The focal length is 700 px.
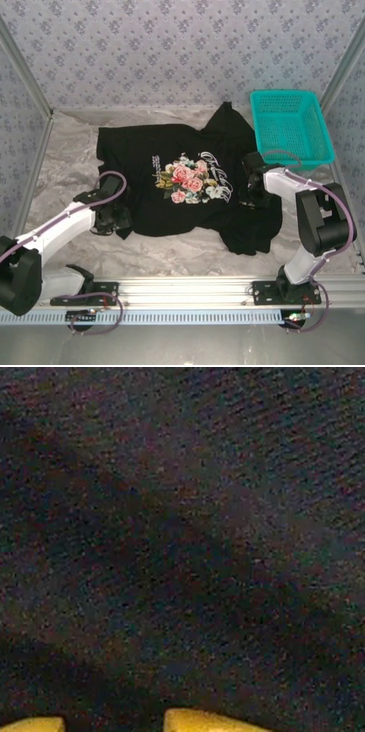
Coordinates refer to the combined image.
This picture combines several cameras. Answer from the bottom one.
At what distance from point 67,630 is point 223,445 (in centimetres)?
2.9

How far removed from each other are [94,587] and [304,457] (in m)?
0.029

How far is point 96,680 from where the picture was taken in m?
0.089

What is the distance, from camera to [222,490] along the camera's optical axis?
8.3 cm

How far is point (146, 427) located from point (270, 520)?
0.019 m

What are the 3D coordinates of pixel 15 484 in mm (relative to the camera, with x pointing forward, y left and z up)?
(83, 20, 8)

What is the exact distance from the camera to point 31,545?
8.6 centimetres

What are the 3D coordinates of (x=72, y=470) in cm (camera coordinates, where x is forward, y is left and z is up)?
(8.1, 1.3, 0.9)

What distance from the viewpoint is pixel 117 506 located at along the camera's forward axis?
0.086 meters

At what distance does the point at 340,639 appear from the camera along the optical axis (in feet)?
0.299

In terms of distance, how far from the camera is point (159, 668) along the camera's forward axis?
3.52 inches

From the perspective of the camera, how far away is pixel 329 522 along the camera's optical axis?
0.085 m

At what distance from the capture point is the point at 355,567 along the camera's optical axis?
8.7 cm

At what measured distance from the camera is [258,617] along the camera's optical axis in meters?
0.090

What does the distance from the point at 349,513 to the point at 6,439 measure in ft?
0.134

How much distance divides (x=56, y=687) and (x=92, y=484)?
2.7cm

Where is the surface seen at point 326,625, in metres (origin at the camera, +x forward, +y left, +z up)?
(0.090, -0.018, -0.009)

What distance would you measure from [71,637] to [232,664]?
0.021 meters
